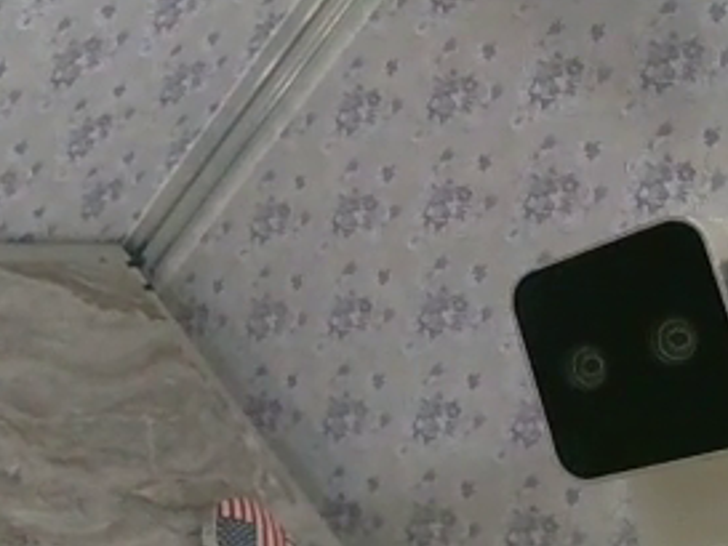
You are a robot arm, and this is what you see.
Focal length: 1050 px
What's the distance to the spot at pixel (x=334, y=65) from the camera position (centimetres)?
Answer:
Roughly 89.7 centimetres.
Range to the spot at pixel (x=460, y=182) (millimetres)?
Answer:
Close to 840 millimetres.
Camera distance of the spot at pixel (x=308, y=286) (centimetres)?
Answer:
91.6 centimetres or so.
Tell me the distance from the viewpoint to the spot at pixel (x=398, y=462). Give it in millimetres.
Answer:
Looks like 872 millimetres.
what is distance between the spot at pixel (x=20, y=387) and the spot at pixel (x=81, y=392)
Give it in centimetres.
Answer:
Looks like 5.0 centimetres.
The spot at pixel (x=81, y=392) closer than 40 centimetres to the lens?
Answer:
No
